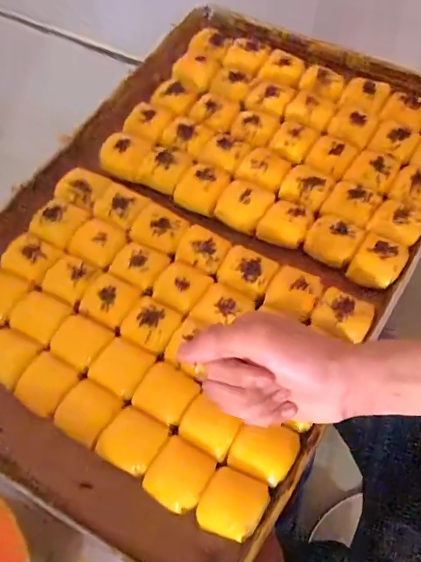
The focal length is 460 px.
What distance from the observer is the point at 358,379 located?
28.1 cm

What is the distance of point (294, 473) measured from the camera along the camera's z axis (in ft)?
1.11

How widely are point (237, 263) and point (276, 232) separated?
0.216 feet

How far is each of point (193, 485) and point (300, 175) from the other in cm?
33.3

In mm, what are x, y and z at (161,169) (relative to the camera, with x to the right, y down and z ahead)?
(-50, -111, 531)

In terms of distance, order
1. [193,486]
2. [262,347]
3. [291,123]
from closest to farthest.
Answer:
1. [262,347]
2. [193,486]
3. [291,123]

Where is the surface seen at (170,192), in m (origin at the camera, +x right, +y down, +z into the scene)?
(-0.041, -0.089, 0.534)

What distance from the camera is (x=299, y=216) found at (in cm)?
48.0

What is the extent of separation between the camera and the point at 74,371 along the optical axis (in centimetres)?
42.1

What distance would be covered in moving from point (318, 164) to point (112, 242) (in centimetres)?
23.0

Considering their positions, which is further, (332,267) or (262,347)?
(332,267)

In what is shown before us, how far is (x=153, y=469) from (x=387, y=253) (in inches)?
11.55

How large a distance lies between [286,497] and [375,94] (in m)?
0.46

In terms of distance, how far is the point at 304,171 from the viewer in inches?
20.20

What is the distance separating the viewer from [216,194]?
1.672 feet

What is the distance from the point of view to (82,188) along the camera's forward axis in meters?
0.52

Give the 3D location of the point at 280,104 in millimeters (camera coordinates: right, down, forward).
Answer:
(81, -191, 567)

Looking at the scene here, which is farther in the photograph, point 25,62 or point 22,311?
point 25,62

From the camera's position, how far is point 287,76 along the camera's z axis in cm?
58.9

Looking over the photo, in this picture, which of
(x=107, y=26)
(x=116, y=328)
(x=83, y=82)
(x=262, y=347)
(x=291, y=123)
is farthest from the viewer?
(x=107, y=26)

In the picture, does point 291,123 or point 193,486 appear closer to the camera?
point 193,486

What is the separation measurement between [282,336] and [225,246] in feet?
0.64

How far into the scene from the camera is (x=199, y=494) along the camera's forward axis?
1.125 ft
